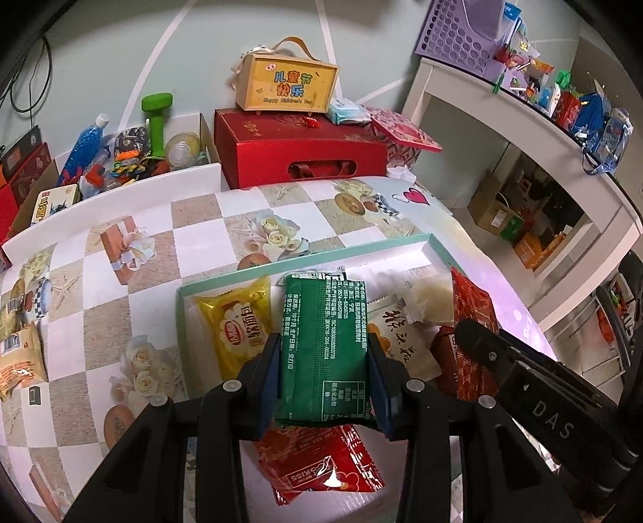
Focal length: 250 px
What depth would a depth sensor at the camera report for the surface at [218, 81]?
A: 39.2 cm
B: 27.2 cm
A: 39.2 cm

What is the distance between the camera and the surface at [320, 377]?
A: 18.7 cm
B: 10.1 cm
B: 10.1 cm

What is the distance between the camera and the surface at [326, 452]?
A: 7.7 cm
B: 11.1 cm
B: 11.1 cm

